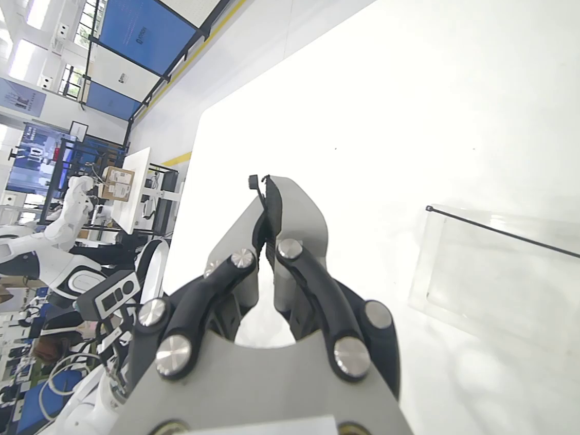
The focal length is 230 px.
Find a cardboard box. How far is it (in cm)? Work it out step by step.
Pixel: (119, 180)
Opposite edges: (114, 200), (119, 168)
Apparent span = sqrt((119 - 114)^2 + (200 - 168)^2) = 32 px
Real span ≈ 22.7 cm
Depth = focal length * real span / apparent span = 230 * 22.7 / 32 = 163.2 cm
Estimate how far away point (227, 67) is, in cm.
221.9
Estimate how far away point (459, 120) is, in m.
0.234
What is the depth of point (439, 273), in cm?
22.3
